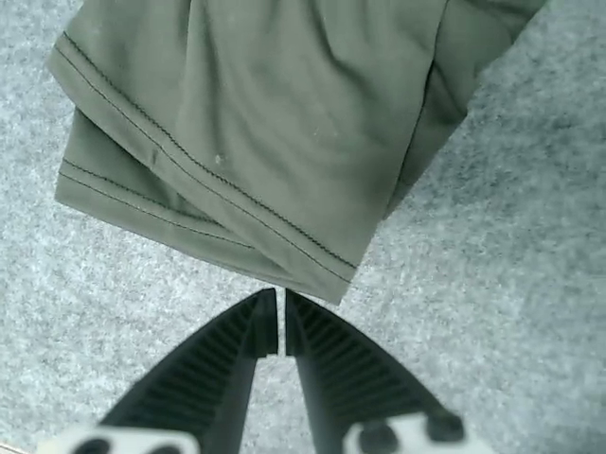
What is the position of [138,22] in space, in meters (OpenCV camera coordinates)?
(-0.068, -0.085, 0.177)

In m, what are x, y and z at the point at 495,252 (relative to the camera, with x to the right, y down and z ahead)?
(0.083, 0.010, 0.183)

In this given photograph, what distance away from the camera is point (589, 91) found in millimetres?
167

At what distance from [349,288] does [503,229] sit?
0.070 metres

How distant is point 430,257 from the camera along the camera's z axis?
188 millimetres

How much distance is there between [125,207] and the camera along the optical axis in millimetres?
191

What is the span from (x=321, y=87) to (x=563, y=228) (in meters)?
0.116

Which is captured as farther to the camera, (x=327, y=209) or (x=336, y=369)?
(x=327, y=209)

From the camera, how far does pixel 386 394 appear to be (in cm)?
9.0

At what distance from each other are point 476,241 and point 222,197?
0.112 meters

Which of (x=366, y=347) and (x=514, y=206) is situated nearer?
(x=366, y=347)

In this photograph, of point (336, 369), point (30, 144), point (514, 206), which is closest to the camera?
point (336, 369)

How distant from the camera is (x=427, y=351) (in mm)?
196

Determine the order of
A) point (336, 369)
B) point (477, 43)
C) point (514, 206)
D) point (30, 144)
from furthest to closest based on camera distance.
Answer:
point (30, 144)
point (514, 206)
point (477, 43)
point (336, 369)

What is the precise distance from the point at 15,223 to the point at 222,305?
11.1 cm

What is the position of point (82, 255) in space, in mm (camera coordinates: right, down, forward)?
(-108, 14, 211)

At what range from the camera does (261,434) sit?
217 mm

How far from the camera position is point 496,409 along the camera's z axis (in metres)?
0.195

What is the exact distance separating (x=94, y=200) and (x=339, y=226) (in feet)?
0.356

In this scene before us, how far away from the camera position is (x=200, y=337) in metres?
0.111

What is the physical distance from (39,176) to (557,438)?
27.0cm

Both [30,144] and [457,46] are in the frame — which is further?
[30,144]

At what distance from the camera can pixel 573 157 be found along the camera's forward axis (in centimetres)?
17.2
